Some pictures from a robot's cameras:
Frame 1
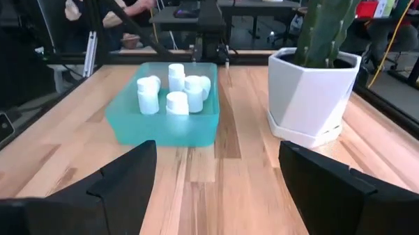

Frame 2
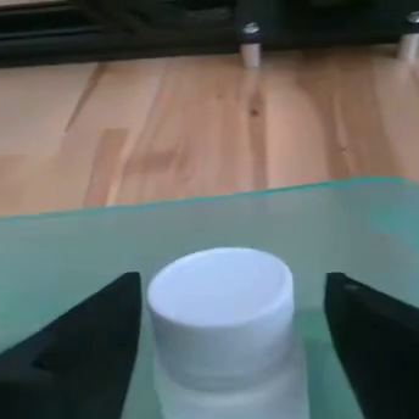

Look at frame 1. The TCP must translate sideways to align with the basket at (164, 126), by 7cm left.
